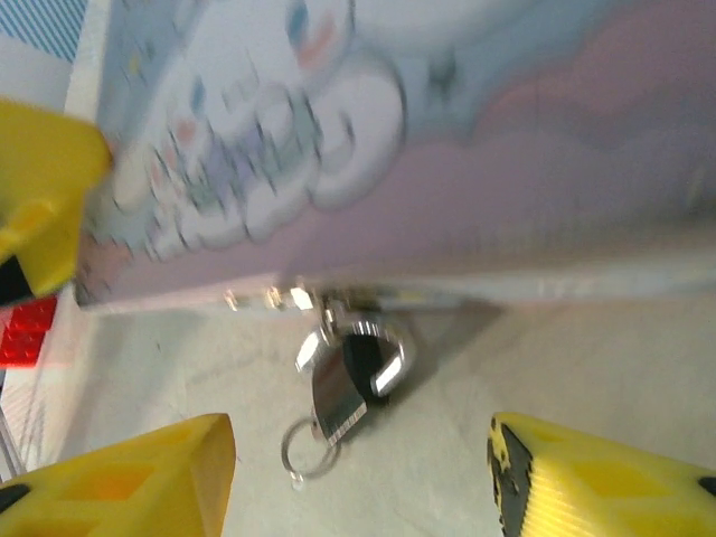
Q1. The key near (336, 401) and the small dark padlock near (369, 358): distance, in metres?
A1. 0.017 metres

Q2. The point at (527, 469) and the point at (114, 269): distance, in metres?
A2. 0.111 metres

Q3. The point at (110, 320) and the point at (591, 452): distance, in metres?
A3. 0.323 metres

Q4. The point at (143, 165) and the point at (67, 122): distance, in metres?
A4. 0.027 metres

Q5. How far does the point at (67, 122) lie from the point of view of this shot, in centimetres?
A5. 12.1 centimetres

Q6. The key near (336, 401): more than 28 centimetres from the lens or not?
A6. no

